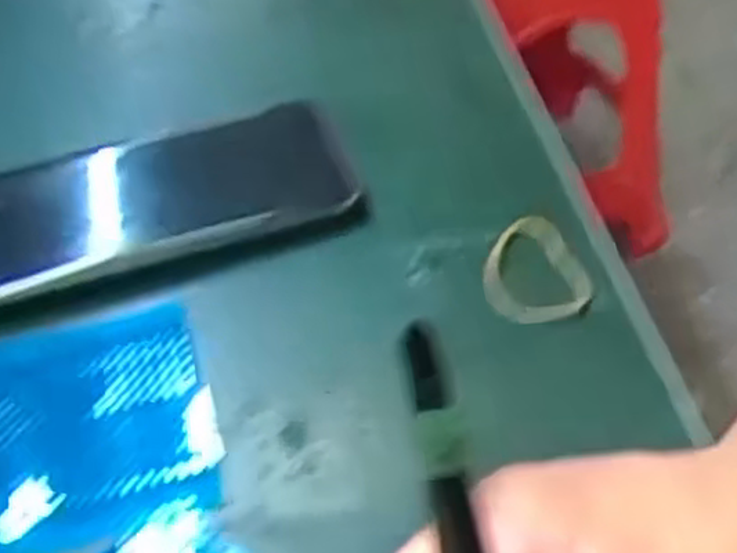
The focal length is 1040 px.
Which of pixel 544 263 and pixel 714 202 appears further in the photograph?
pixel 714 202

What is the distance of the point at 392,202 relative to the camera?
40.8 cm

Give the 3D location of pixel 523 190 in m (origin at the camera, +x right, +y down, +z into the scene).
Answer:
(0.061, -0.034, 0.409)

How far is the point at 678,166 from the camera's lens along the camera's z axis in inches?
55.18

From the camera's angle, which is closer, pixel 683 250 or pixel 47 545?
pixel 47 545

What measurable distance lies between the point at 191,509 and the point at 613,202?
117.9 centimetres

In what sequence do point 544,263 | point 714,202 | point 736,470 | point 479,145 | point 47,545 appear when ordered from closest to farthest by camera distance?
point 736,470, point 47,545, point 544,263, point 479,145, point 714,202

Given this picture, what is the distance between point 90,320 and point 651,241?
1.191 m

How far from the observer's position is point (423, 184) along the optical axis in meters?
0.415

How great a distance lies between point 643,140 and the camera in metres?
1.361

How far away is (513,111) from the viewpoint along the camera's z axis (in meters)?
0.444

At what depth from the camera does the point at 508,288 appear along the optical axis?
370mm

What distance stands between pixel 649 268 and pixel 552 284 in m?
1.139

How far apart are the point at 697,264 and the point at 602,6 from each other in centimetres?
46.6

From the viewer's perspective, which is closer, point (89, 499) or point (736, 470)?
point (736, 470)

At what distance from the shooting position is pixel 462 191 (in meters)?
0.413

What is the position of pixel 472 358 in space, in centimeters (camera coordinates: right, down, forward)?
(3.7, 3.0, 37.5)

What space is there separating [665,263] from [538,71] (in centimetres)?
33.6

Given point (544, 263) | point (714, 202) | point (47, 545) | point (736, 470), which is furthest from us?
point (714, 202)

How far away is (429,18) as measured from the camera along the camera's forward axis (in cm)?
49.4

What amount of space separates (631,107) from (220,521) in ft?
3.624

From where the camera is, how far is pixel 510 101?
44.9cm

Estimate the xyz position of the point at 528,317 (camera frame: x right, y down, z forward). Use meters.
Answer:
(0.055, 0.014, 0.362)
